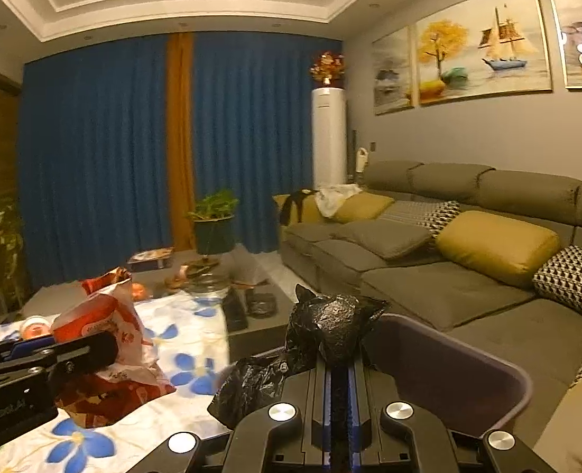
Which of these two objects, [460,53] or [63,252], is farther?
[63,252]

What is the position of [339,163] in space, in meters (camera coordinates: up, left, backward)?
(0.746, -0.479, -3.244)

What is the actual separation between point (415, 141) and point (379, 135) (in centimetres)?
55.7

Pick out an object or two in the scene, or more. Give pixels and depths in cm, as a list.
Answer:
- crumpled black plastic bag [319, 331]: 10.4 cm
- dark purple trash bin [498, 373]: 21.7 cm

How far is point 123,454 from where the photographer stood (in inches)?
9.27

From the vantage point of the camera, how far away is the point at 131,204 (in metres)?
2.950

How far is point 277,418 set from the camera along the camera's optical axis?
0.072m

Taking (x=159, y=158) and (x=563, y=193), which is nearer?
(x=563, y=193)

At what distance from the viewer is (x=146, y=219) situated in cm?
302.1

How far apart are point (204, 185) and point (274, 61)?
59.29 inches

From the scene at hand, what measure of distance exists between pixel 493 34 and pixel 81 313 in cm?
234.4

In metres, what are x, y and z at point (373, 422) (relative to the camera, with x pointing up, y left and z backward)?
(-0.047, -0.020, -0.071)

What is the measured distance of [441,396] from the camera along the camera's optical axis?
0.933ft

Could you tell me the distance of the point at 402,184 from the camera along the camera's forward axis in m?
2.373

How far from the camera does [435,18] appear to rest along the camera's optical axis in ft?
6.355

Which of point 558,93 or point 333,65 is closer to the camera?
point 558,93

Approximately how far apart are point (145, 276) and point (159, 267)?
0.140m

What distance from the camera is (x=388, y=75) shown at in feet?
8.677
